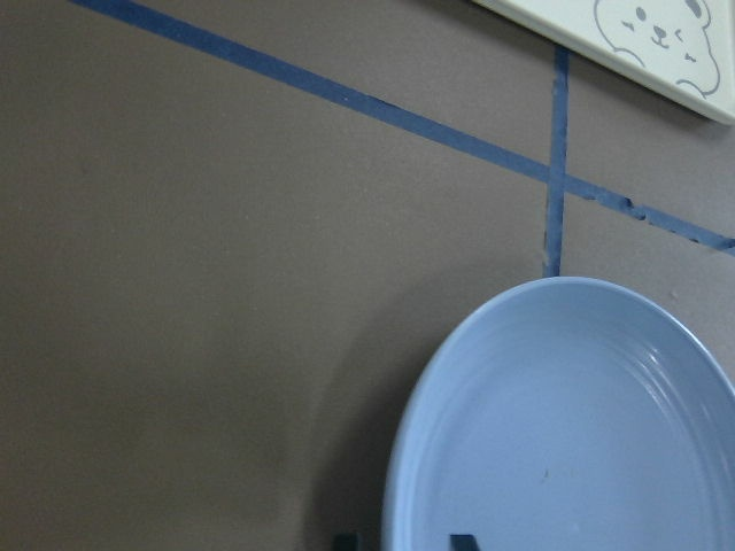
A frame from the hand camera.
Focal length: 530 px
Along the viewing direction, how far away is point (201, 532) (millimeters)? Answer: Estimated at 172 millimeters.
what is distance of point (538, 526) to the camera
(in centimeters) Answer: It's 21.7 centimeters away.
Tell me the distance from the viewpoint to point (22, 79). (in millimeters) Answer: 179 millimeters or so.
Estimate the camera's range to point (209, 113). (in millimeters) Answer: Around 203 millimeters.
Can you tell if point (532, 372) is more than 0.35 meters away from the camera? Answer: No.
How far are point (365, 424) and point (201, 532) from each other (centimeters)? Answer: Close to 6.6 centimeters.
